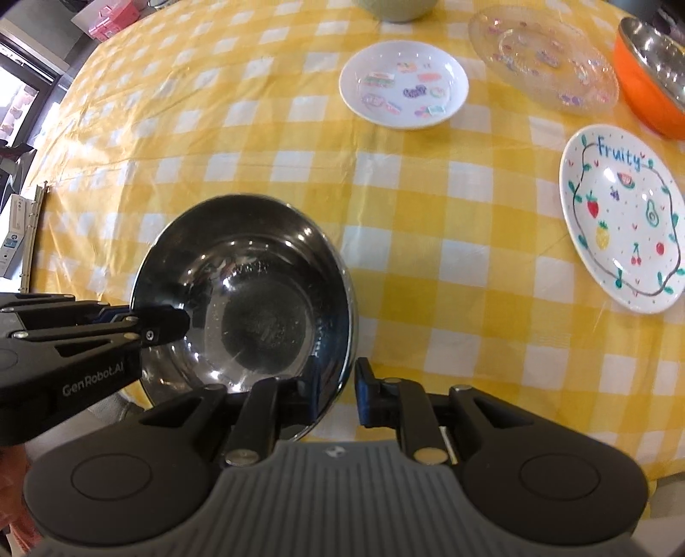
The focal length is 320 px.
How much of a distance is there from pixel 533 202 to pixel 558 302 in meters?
0.069

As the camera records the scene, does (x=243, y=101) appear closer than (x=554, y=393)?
No

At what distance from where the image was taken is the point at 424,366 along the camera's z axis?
0.611 feet

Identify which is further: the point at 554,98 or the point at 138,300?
the point at 554,98

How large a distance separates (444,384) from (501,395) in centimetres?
3.9

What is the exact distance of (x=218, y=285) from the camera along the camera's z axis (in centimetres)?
17.2

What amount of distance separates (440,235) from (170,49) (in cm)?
42.1

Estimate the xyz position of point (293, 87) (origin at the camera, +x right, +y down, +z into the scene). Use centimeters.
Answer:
(-3.8, -17.3, 23.5)

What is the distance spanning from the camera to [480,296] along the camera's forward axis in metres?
0.184

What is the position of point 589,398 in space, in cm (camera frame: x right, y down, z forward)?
(16.9, 7.4, 15.7)

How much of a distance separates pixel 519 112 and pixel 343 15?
0.203m

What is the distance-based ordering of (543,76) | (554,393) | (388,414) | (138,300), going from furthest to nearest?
(543,76)
(554,393)
(138,300)
(388,414)

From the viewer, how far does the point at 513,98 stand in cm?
19.3

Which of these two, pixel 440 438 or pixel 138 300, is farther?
pixel 138 300

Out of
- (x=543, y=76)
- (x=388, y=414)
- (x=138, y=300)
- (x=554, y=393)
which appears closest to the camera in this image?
(x=388, y=414)

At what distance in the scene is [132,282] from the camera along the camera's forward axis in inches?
9.63

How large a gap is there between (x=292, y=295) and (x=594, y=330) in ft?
0.650

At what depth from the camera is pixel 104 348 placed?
9.4 centimetres

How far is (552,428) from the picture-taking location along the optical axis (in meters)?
0.059

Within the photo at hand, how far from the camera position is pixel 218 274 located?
170 mm

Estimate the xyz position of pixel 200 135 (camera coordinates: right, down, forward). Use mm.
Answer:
(-125, -140, 250)

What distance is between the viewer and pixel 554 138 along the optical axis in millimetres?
183

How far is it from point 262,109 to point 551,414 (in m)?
0.320
